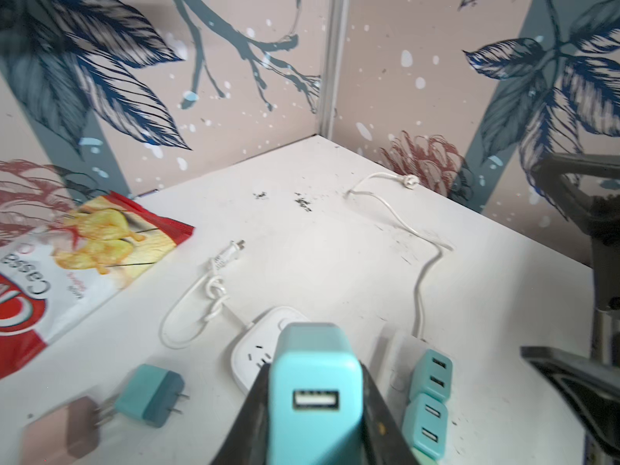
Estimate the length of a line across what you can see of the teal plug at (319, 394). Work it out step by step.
Actual span ≈ 2.5 cm
Edges: (268, 393), (362, 395)
Span in the image = √((362 − 268)² + (395 − 393)²) = 94 px
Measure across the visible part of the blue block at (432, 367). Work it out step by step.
Actual span ≈ 3.8 cm
Edges: (429, 394), (434, 351)
Span in the image = √((434 − 429)² + (394 − 351)²) = 43 px
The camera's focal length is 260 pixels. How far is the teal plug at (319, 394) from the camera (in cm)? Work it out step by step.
Distance from the camera = focal length × actual span / span in the image = 260 × 2.5 / 94 = 6.9 cm
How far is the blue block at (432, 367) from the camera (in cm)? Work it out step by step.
Distance from the camera = focal length × actual span / span in the image = 260 × 3.8 / 43 = 23.0 cm
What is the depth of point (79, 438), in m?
0.227
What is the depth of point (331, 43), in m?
0.713
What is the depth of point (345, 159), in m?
0.719
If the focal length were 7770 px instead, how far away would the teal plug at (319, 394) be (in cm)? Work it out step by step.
Distance from the camera = focal length × actual span / span in the image = 7770 × 2.5 / 94 = 206.6 cm
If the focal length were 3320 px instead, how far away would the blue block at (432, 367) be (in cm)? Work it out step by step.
Distance from the camera = focal length × actual span / span in the image = 3320 × 3.8 / 43 = 293.4 cm
